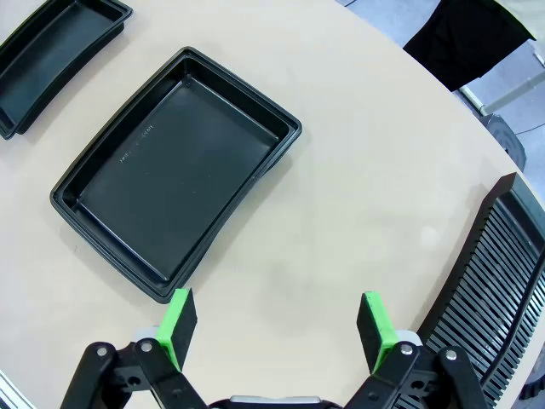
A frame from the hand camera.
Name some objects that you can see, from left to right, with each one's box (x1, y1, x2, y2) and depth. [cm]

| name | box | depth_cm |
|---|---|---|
| black plastic tray | [0, 0, 132, 139] | 25.9 |
| black plastic tray | [51, 48, 301, 302] | 25.8 |
| black slatted rack | [418, 173, 545, 408] | 26.8 |

